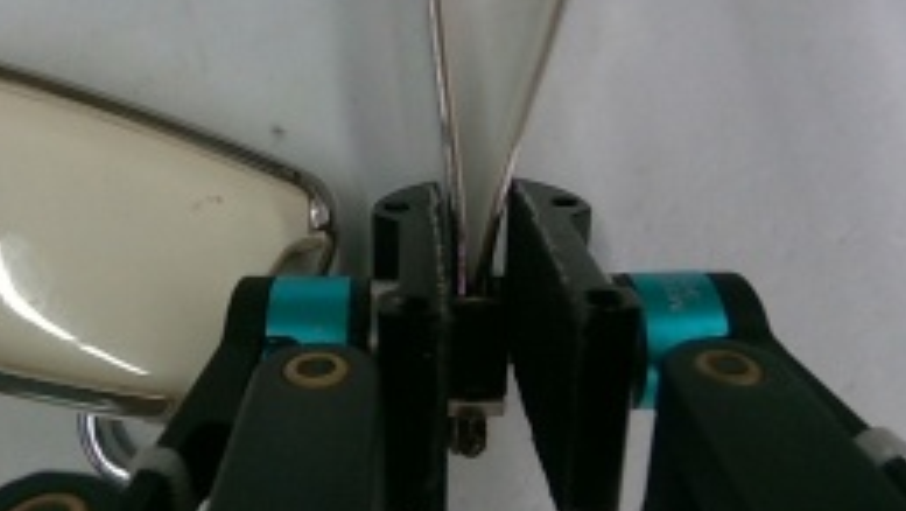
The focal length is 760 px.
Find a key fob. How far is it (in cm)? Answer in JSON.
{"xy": [29, 239], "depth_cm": 11.0}
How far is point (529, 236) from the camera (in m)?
0.09
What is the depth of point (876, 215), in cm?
11.1
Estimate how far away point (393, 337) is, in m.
0.07
